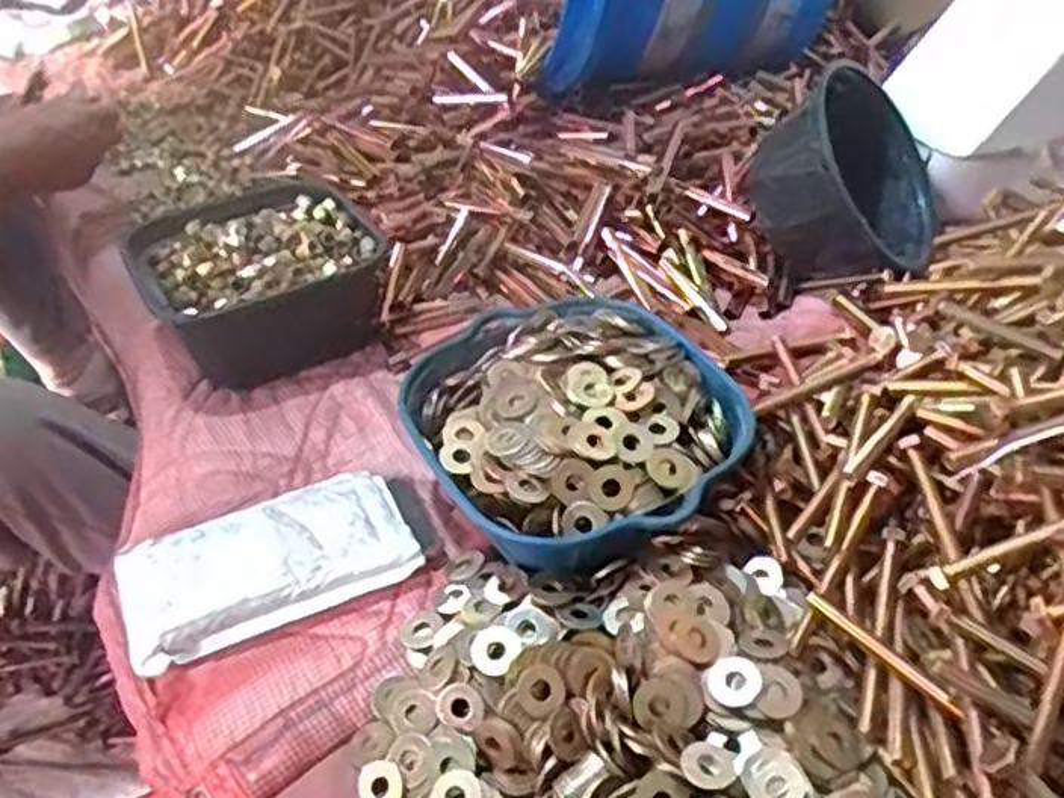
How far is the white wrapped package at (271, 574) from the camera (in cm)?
54.9
